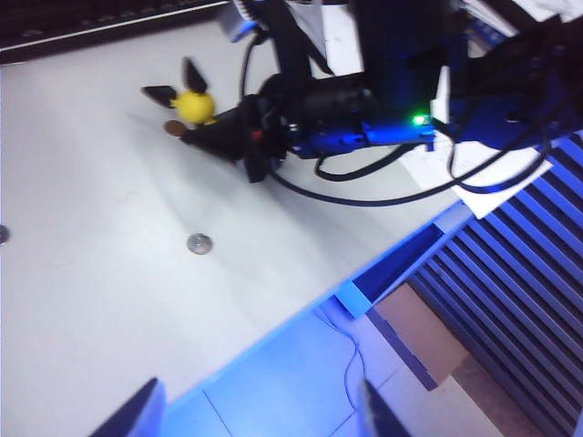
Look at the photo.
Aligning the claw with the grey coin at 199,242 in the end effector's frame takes 7 cm to the left and 9 cm down.
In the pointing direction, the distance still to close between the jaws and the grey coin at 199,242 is 20 cm.
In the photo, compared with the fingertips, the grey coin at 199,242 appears higher.
